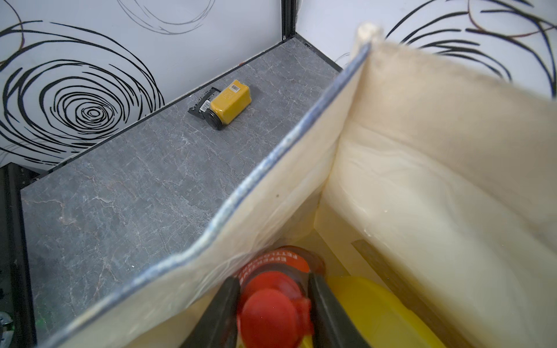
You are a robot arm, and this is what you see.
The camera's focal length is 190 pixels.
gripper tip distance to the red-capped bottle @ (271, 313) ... 0.028 m
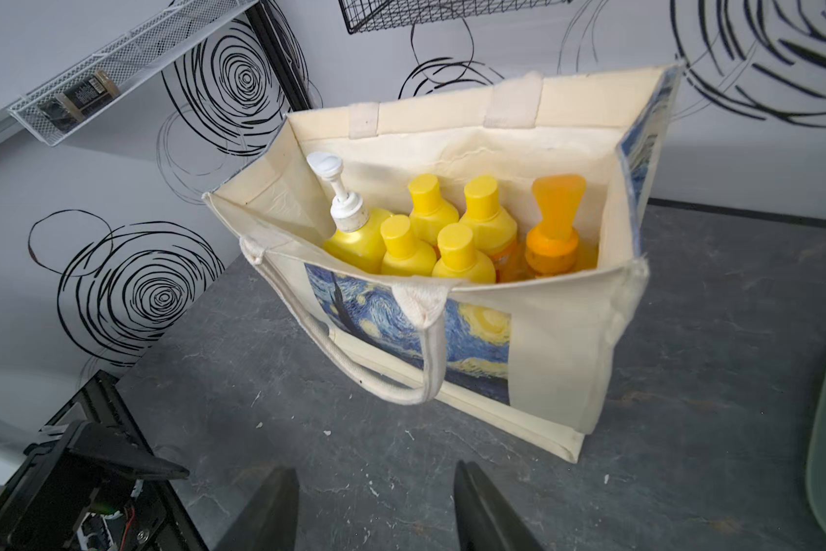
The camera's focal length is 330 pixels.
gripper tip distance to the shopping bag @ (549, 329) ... 0.165 m
